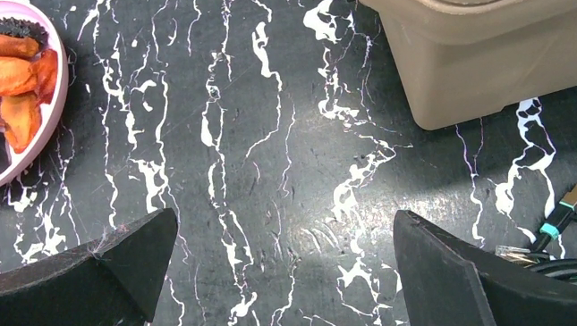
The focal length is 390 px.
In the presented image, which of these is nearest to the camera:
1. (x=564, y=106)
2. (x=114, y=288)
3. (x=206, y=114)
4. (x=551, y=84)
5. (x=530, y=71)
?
(x=114, y=288)

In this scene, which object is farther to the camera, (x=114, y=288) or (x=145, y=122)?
(x=145, y=122)

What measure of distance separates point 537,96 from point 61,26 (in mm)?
424

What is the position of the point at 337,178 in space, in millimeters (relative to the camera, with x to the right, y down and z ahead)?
(36, 11, 283)

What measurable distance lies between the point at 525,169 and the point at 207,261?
0.233 m

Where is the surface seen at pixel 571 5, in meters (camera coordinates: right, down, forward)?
(0.085, -0.047, 0.114)

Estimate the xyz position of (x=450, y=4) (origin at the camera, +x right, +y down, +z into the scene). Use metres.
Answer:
(0.046, -0.045, 0.109)

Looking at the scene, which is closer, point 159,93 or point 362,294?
point 362,294

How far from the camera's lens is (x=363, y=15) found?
311mm

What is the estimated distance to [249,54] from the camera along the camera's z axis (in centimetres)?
32.9

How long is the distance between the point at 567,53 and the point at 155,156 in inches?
11.39

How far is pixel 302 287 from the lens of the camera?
0.882ft

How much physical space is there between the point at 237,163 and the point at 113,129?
12.3 cm

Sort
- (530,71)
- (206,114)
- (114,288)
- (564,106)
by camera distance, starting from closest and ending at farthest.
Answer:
1. (114,288)
2. (530,71)
3. (564,106)
4. (206,114)

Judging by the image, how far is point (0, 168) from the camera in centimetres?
34.8

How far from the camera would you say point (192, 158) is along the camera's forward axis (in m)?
0.317

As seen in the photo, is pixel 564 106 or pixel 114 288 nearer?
pixel 114 288

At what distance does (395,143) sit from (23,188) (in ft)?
1.068

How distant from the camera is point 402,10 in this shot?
0.123m

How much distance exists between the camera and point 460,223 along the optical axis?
253mm

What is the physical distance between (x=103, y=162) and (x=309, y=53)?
19.8 centimetres

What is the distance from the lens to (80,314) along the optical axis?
0.086 meters

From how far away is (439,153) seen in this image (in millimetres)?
269
